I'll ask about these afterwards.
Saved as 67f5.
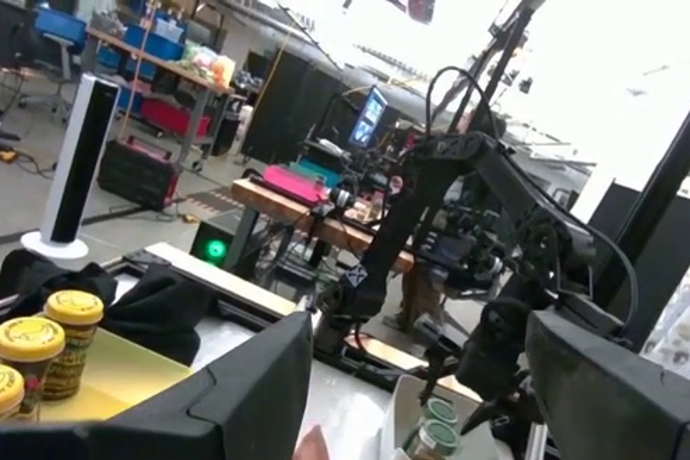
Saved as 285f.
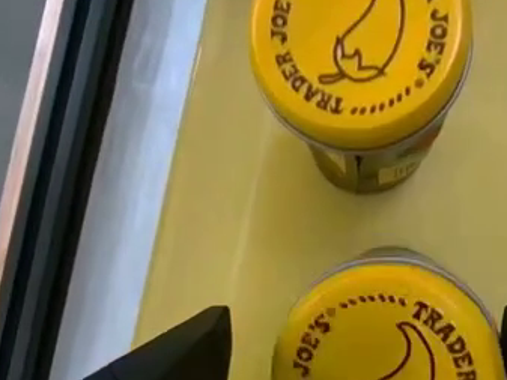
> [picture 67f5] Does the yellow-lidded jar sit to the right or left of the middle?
left
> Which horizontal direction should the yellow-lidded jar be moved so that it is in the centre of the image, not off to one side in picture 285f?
left
